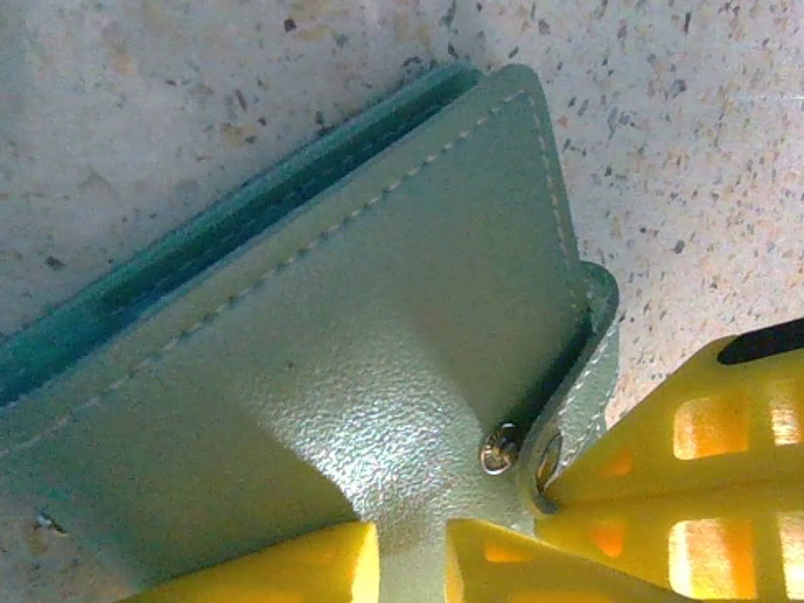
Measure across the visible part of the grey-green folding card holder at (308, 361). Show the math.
Physical span ≈ 8.0 cm
Edges: (129, 576), (598, 266)
Apparent span = √((598 - 129)² + (576 - 266)²) = 562 px
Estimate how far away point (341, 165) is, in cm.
8.2
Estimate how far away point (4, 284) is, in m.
0.066
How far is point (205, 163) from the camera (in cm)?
7.5
